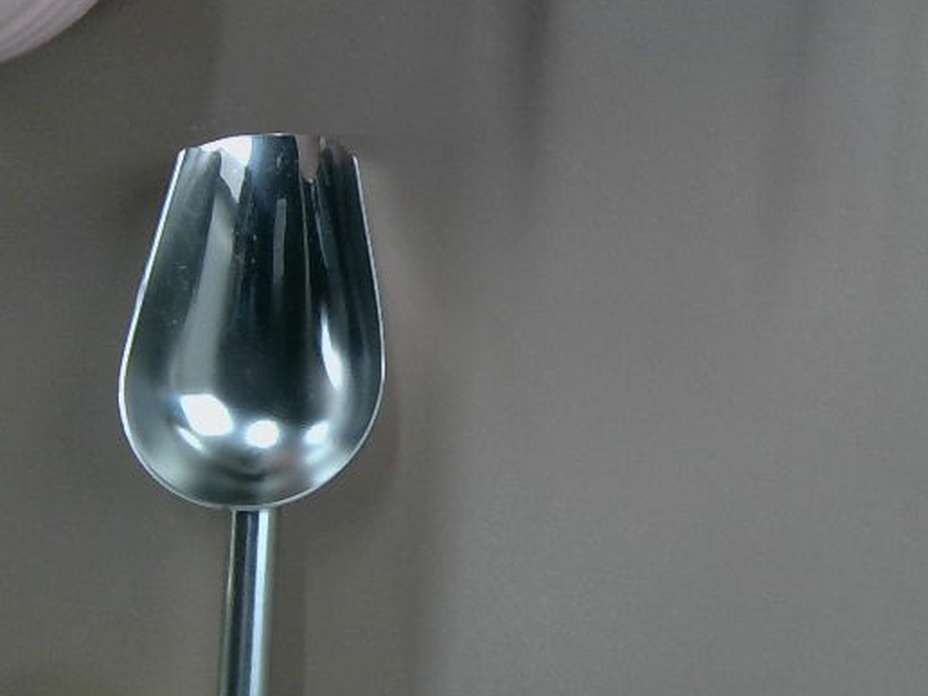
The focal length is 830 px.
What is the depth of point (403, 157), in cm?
34.7
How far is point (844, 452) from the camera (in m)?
0.36
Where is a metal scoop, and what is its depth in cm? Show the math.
Location: (254, 337)
Edges: (120, 400), (346, 465)
Size in the image = √((346 − 120)² + (465 − 400)²) = 235 px
Physical size ≈ 8.7 cm
Depth = focal length × physical size / size in the image = 830 × 8.7 / 235 = 30.7 cm
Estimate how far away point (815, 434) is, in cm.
35.6
